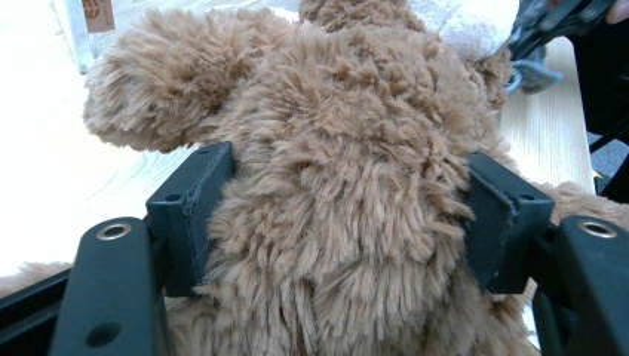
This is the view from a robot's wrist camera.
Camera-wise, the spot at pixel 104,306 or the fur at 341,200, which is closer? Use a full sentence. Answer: Of the spot at pixel 104,306 and the fur at 341,200, the lower depth value goes to the spot at pixel 104,306.
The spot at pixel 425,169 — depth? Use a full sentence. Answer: Measured from the camera, the spot at pixel 425,169 is 3.5 inches away.
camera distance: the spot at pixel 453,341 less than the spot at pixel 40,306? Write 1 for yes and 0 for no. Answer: 0
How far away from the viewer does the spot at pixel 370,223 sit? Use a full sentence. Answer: The distance from the camera to the spot at pixel 370,223 is 3.2 inches.
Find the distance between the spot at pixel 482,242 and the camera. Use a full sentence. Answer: From the viewpoint of this photo, the spot at pixel 482,242 is 3.3 inches away.
